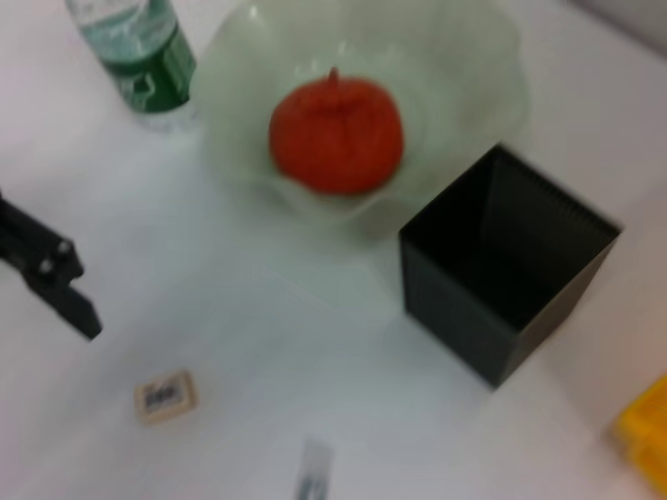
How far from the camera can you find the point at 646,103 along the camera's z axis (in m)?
0.442

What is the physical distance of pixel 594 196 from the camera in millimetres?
413

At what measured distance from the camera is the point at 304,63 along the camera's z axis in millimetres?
476

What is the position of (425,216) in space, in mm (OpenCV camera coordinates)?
(40, -17, 298)

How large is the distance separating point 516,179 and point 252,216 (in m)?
0.189

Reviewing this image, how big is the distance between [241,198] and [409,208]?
118 mm

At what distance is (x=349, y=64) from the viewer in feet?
1.578

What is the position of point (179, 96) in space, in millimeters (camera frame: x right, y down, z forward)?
(-112, -108, 443)

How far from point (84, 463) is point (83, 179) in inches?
8.00

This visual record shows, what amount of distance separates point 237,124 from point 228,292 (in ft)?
0.378

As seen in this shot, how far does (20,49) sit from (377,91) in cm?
32.9

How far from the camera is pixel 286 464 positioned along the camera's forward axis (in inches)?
14.04

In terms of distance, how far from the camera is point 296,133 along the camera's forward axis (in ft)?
1.305

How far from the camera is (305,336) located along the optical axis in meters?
0.389

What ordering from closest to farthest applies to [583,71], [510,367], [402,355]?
[510,367] < [402,355] < [583,71]

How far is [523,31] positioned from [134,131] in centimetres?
30.5

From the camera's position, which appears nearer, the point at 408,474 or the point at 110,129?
the point at 408,474

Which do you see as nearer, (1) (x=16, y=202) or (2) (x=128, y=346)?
(2) (x=128, y=346)

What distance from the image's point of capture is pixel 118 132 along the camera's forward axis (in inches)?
18.97

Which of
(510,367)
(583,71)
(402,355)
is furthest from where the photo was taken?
(583,71)

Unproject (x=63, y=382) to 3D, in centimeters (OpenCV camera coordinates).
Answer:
(-17.2, 8.1, 39.3)

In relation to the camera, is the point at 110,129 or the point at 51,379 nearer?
the point at 51,379

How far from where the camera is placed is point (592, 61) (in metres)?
0.464
